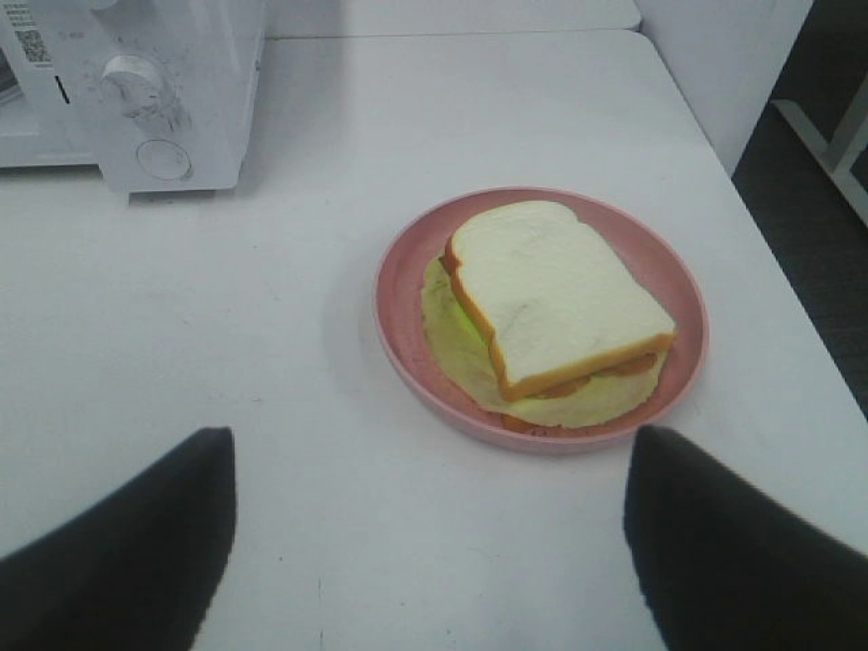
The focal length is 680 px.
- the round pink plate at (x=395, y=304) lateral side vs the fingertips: left
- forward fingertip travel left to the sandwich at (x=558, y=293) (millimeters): 280
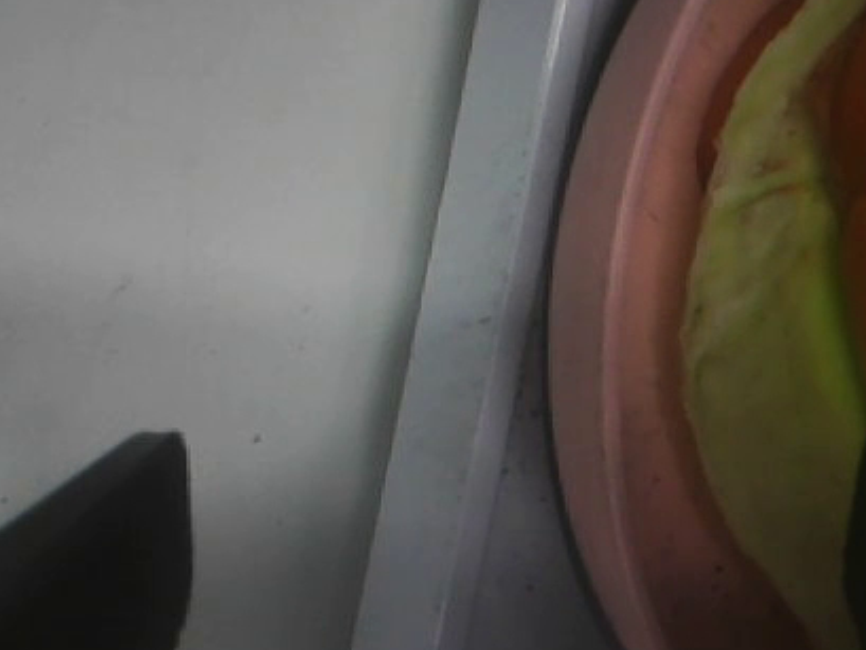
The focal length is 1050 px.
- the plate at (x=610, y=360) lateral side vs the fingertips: right
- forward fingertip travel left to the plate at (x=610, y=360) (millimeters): 39
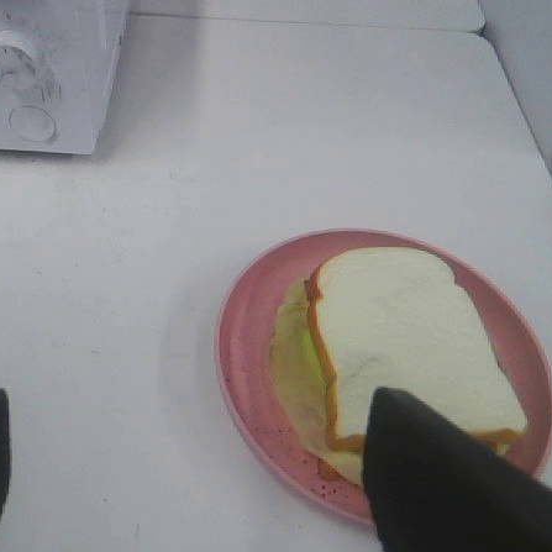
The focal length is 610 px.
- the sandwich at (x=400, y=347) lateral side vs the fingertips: right
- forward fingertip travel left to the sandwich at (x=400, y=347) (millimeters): 226
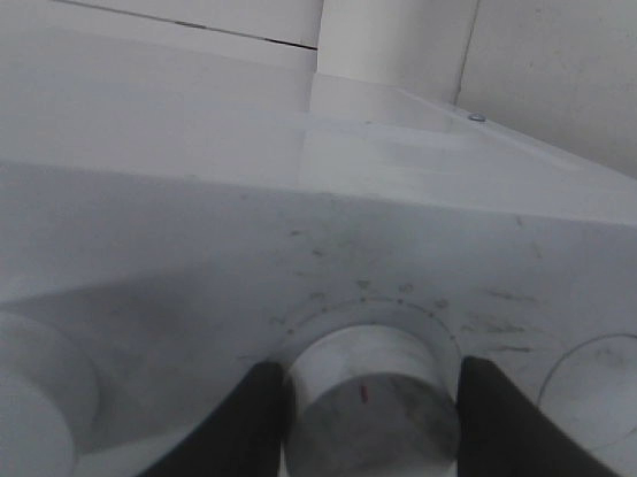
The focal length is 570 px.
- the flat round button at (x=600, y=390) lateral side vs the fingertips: right
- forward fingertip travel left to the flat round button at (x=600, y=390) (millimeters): 24
